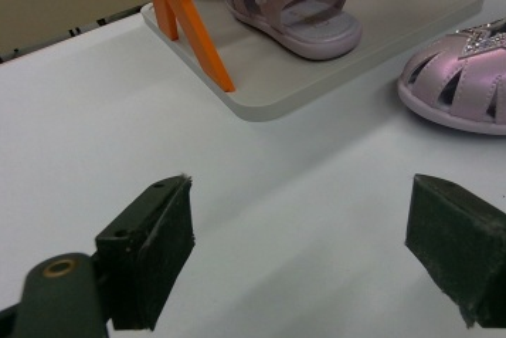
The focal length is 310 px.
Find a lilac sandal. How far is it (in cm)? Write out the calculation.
Position in the image: (488, 83)
Endpoints: (487, 24), (487, 132)
Size in pixels = 132 - 24 = 108 px
True size ≈ 5.4 cm
Depth = focal length × true size / size in pixels = 310 × 5.4 / 108 = 15.5 cm
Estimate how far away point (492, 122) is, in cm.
15.7
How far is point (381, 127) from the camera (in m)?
0.185
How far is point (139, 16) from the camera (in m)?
0.351
